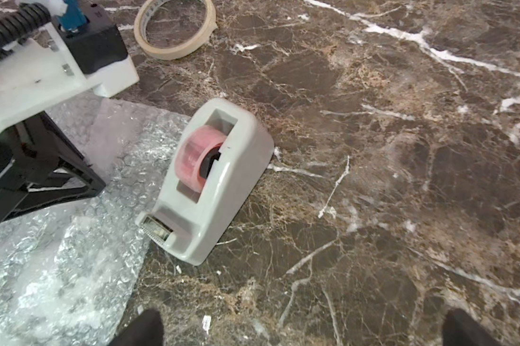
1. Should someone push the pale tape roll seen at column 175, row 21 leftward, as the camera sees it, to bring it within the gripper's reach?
no
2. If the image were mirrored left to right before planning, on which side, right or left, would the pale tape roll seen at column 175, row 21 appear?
right
